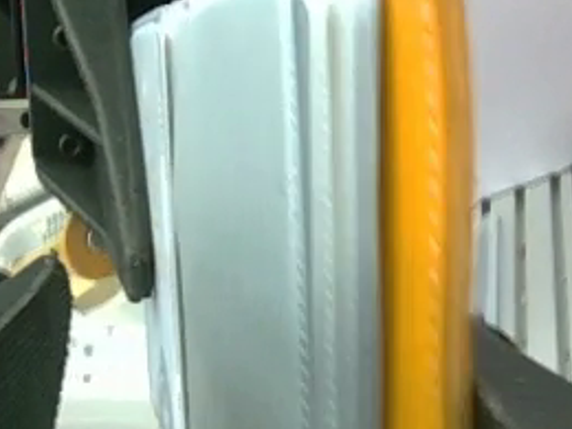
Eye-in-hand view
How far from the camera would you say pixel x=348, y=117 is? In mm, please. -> About 86 mm
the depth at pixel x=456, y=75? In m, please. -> About 0.081 m
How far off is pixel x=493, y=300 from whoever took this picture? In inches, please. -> About 27.2 in
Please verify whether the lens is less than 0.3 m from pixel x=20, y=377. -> Yes
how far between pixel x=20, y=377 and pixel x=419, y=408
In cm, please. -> About 5.2 cm
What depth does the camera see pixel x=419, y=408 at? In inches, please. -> About 3.6 in
